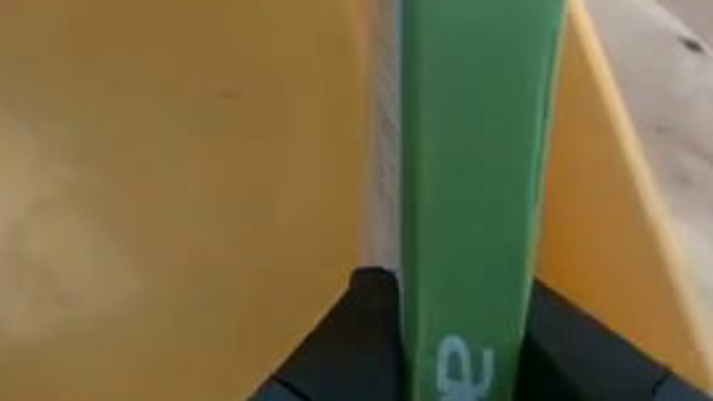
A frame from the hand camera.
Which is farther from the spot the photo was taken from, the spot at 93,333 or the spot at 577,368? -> The spot at 93,333, it's more distant.
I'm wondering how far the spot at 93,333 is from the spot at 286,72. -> Roughly 76 mm in a straight line.
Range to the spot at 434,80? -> It's 72 mm away.
